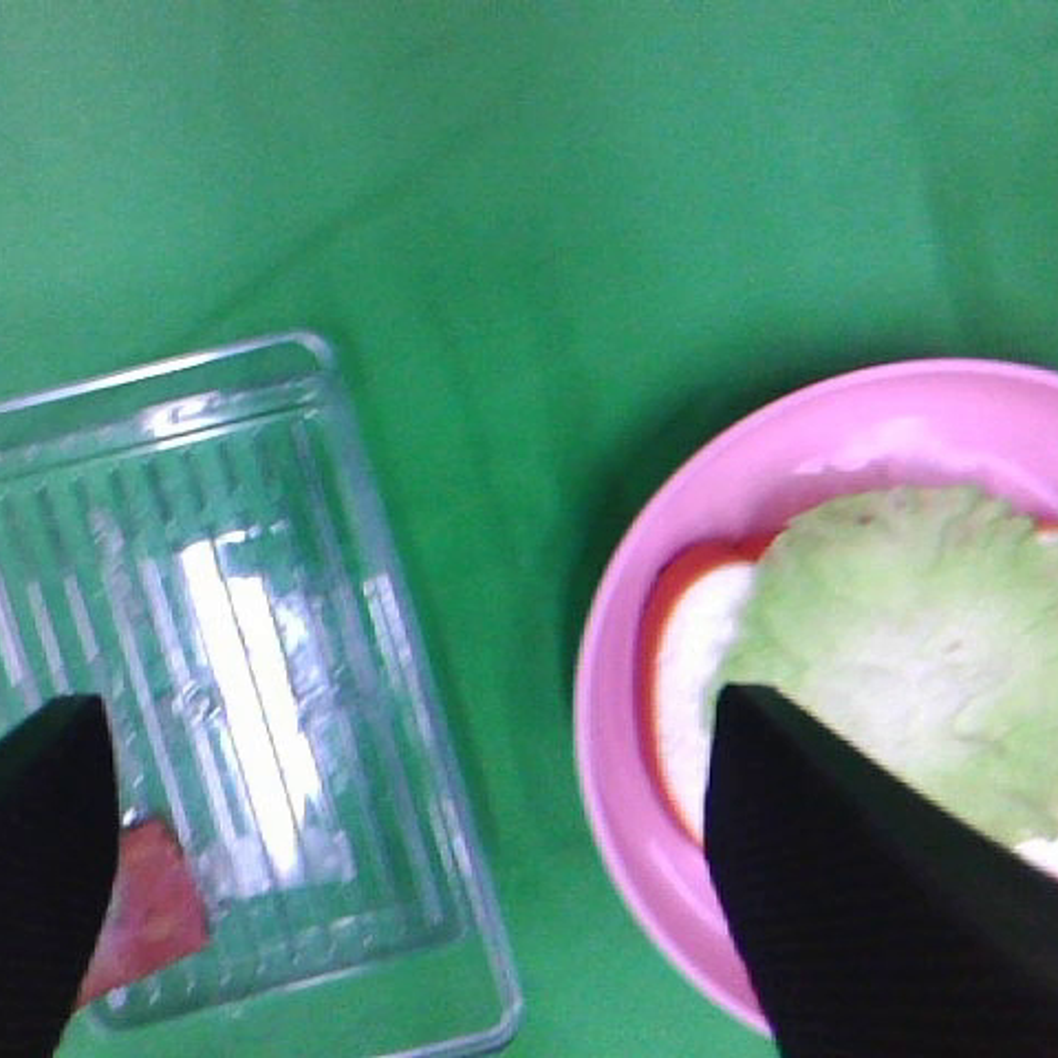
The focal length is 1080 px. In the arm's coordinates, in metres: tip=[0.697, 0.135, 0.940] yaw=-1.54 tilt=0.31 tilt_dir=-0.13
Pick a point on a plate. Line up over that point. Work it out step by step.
Plate: pixel (1021, 430)
Where the gripper would land: (359, 548)
Gap right in the image: about 0.190 m
Gap up in the image: about 0.038 m
Image right, in the arm's axes = (cos(yaw), sin(yaw)) = (cos(-1.54), sin(-1.54)) = (0.031, -1.000)
Image up, in the arm's axes = (-sin(yaw), cos(yaw)) = (1.000, 0.031)
Move = gap right * image right + gap up * image up = 0.190 * (0.031, -1.000) + 0.038 * (1.000, 0.031) = (0.044, -0.189) m
New position = tip + move = (0.697, 0.135) + (0.044, -0.189) = (0.741, -0.054) m
Distance to move = sqrt(0.044^2 + (-0.189)^2) = 0.194 m
Lined up already (within 0.02 m)? 0.194 >= 0.02, so no
